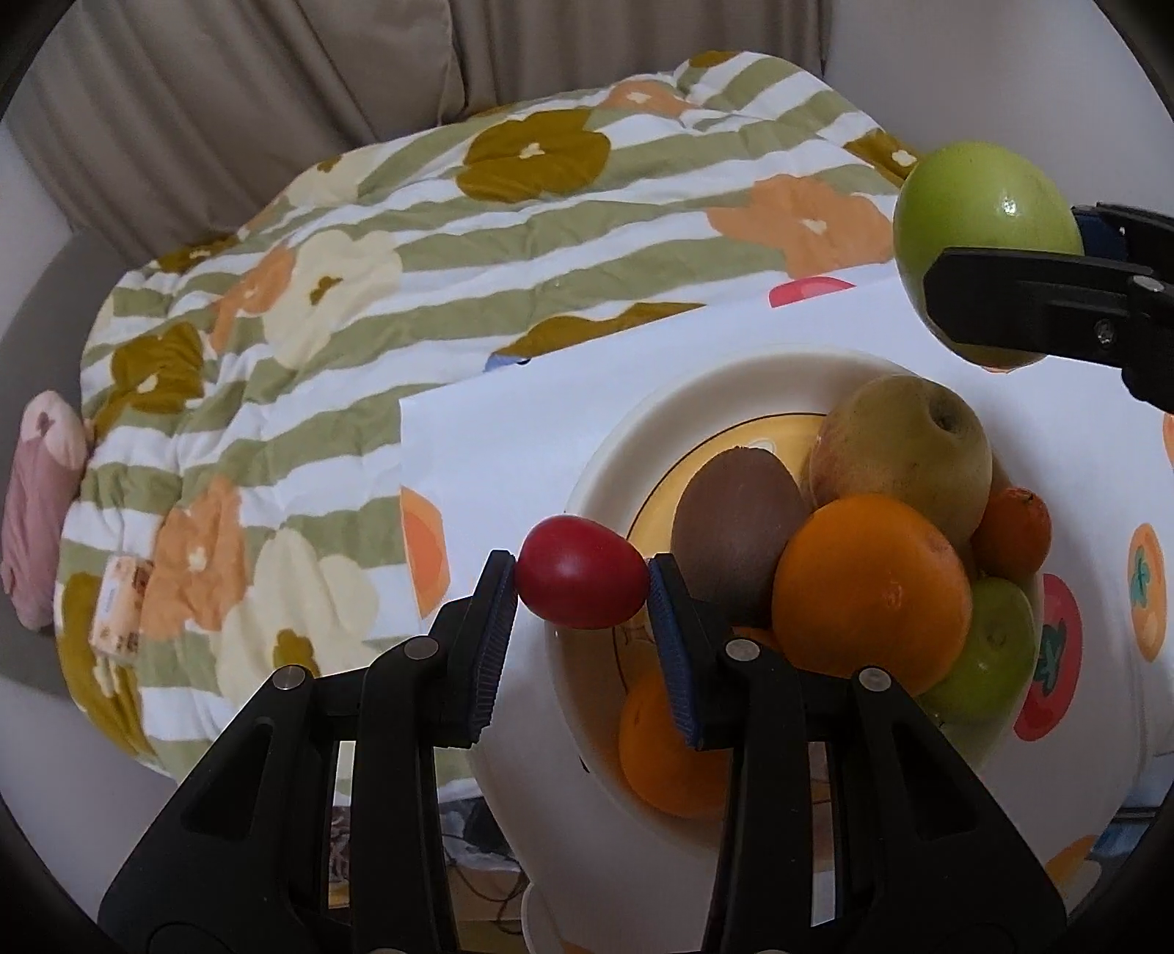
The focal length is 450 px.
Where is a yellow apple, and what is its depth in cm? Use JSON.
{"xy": [903, 448], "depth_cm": 11.0}
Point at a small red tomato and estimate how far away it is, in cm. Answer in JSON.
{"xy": [582, 582], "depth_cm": 10.6}
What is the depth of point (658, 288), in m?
0.49
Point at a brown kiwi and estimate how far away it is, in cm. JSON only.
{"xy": [738, 529], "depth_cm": 13.2}
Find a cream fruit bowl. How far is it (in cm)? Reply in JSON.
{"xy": [661, 419], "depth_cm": 16.5}
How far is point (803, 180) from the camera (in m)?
0.54
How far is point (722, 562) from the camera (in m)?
0.13
